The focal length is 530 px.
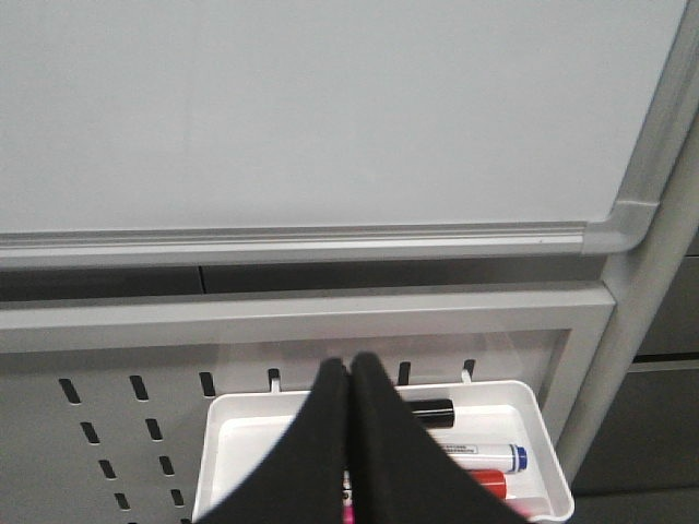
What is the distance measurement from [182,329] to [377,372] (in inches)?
8.24

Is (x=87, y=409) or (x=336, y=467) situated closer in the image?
(x=336, y=467)

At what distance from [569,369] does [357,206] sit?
178mm

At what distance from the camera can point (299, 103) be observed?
217mm

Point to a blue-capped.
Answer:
(492,454)

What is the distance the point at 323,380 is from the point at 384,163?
0.497ft

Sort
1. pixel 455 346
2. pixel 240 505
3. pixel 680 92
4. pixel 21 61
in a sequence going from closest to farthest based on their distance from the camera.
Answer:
pixel 240 505, pixel 21 61, pixel 680 92, pixel 455 346

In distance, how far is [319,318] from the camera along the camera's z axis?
28.6 cm

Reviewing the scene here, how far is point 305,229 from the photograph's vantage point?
0.253m

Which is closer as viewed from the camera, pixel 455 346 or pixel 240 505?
pixel 240 505

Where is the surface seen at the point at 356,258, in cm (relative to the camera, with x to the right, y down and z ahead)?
(0.1, 0.4, 25.9)

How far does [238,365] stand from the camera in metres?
0.325

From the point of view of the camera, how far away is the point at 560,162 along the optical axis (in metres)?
0.244

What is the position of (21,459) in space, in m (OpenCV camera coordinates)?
(-0.223, 0.140, 0.361)

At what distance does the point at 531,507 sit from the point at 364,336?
13.4 cm

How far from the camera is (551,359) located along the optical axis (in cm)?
33.2

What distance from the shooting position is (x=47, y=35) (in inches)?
7.65

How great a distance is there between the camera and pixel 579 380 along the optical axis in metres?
0.335
